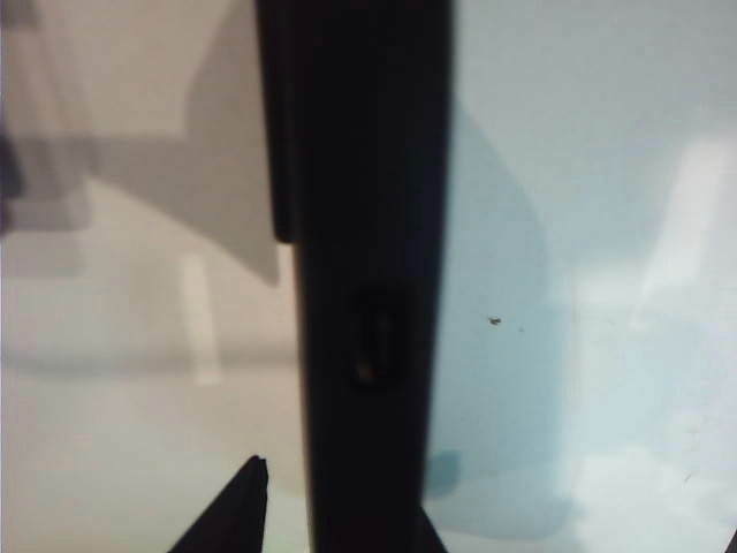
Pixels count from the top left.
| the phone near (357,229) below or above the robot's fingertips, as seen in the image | above |
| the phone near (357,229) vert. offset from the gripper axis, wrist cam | up: 2.7 cm |
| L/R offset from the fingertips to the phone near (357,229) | right: 0.4 cm |
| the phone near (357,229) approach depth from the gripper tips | 4.7 cm |
